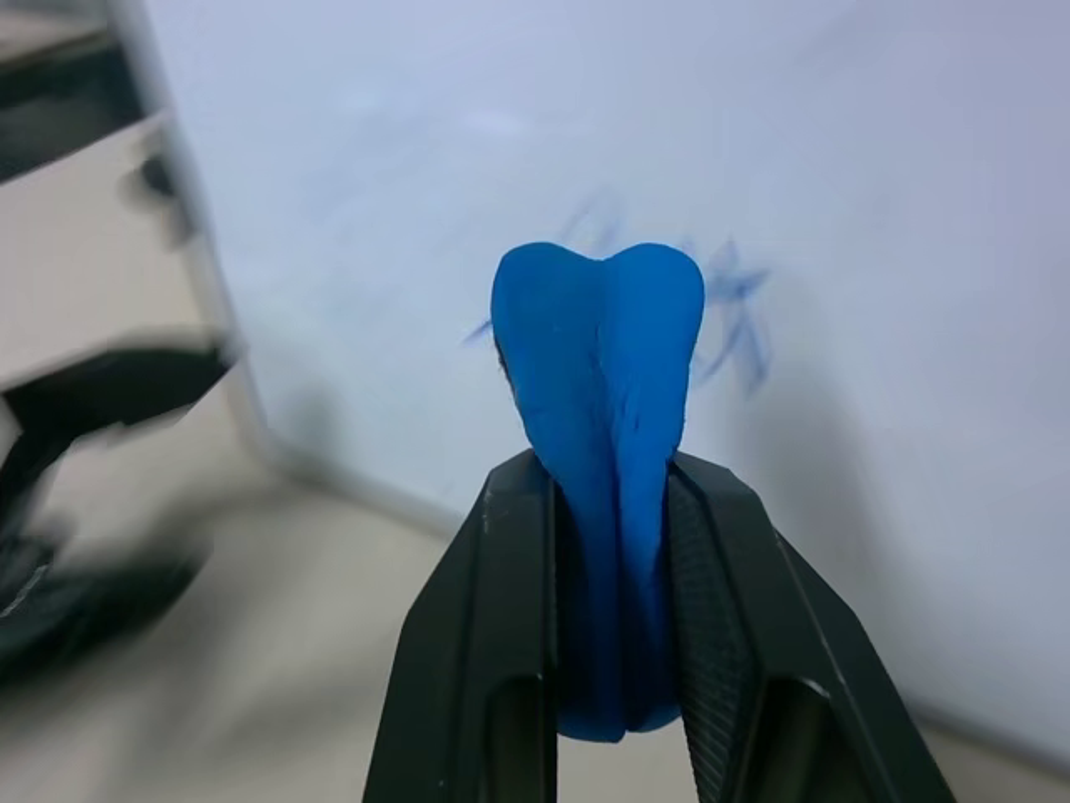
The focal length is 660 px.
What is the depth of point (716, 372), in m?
0.155
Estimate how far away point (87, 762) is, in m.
0.187
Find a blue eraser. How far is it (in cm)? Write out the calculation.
Location: (599, 417)
Edge pixels: (597, 260), (597, 740)
Span in the image = 740 − 260 = 480 px
Actual span ≈ 6.4 cm
Distance = focal length × actual span ÷ span in the image = 660 × 6.4 ÷ 480 = 8.8 cm
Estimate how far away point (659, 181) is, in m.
0.138
